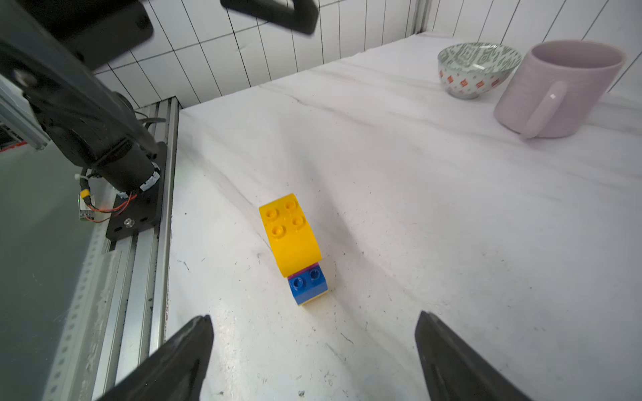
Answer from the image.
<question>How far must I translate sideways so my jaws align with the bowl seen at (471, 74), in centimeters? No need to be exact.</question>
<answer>right 24 centimeters</answer>
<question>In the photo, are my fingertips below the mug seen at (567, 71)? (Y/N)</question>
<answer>Y</answer>
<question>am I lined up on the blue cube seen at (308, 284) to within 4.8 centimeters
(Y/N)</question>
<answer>N</answer>
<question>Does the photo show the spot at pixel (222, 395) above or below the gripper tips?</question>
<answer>below</answer>
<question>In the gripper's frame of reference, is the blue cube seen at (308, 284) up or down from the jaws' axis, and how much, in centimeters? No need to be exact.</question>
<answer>down 6 centimeters</answer>
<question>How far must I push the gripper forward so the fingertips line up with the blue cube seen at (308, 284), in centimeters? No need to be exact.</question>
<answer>roughly 8 centimeters</answer>
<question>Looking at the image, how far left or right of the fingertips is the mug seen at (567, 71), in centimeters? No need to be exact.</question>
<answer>right 29 centimeters</answer>
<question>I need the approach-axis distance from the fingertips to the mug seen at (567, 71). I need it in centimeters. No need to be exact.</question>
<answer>roughly 23 centimeters</answer>
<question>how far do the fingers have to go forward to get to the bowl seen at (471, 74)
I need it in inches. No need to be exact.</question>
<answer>roughly 13 inches</answer>
